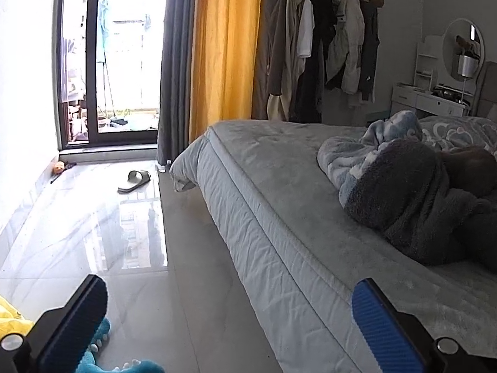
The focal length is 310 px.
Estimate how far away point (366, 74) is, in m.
1.90
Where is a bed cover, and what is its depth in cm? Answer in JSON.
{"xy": [301, 257], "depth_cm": 50.6}
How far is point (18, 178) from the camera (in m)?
1.22
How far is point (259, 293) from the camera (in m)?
0.60
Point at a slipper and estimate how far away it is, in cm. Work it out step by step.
Position in the image: (136, 178)
Endpoints: (117, 188), (148, 171)
Apparent size = √((148 − 117)² + (188 − 171)²) = 35 px
Actual size ≈ 20.3 cm
Depth = focal length × actual size ÷ apparent size = 310 × 20.3 ÷ 35 = 179.8 cm
